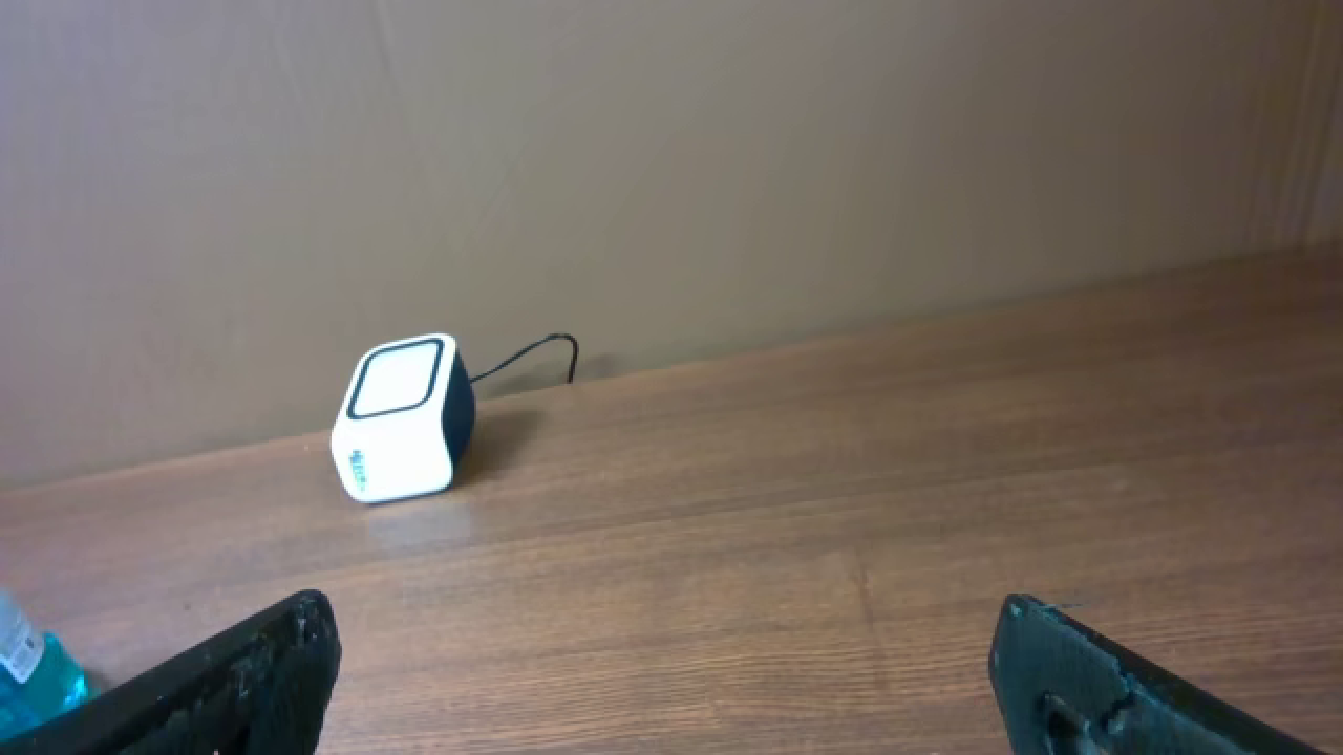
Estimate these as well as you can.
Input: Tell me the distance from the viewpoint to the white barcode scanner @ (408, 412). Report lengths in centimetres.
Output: 50.9
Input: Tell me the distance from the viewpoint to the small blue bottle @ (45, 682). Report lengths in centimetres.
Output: 37.0
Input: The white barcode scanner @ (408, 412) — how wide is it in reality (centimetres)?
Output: 10.8
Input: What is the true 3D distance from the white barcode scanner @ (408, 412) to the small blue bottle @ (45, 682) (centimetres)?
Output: 24.6
